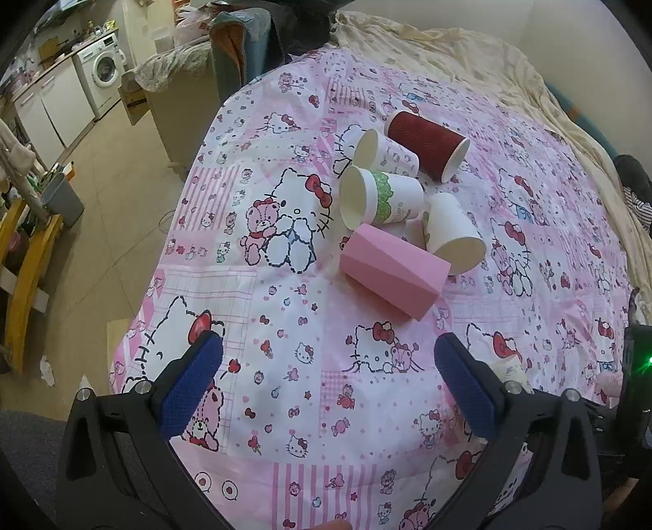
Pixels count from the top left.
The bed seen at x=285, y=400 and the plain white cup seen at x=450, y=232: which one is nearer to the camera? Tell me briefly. Should be the bed.
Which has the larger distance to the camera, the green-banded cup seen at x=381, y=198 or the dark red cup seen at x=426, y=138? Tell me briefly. The dark red cup, by depth.
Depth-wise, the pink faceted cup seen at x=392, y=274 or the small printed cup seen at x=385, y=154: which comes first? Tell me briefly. The pink faceted cup is nearer the lens.
